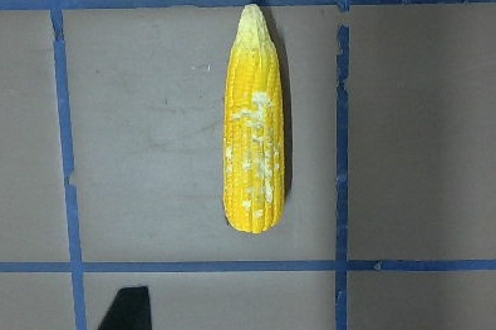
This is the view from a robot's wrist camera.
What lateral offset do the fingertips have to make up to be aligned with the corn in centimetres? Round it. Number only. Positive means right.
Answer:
-3
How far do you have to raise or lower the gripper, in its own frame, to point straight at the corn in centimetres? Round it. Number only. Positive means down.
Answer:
-2
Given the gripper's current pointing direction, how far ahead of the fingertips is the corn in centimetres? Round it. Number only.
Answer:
30
